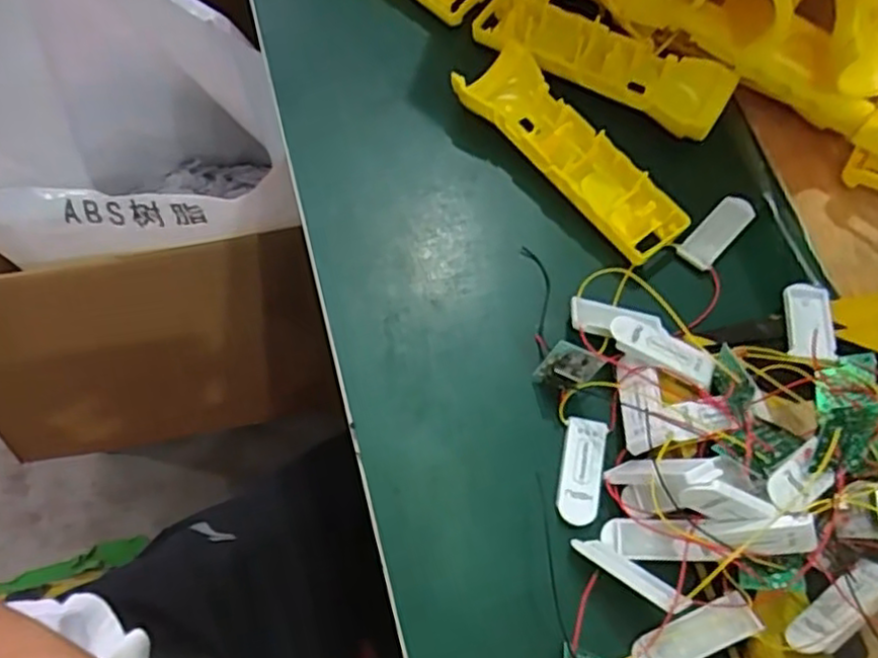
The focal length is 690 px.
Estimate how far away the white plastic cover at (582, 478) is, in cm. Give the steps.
Edge pixels: (588, 419), (574, 527)
Actual size ≈ 5.7 cm
Size in the image = √((588 - 574)² + (527 - 419)²) = 109 px
Distance = focal length × actual size / size in the image = 690 × 5.7 / 109 = 36.1 cm
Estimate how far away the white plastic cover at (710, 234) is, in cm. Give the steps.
Edge pixels: (749, 202), (688, 264)
Actual size ≈ 5.1 cm
Size in the image = √((749 - 688)² + (264 - 202)²) = 87 px
Distance = focal length × actual size / size in the image = 690 × 5.1 / 87 = 40.4 cm
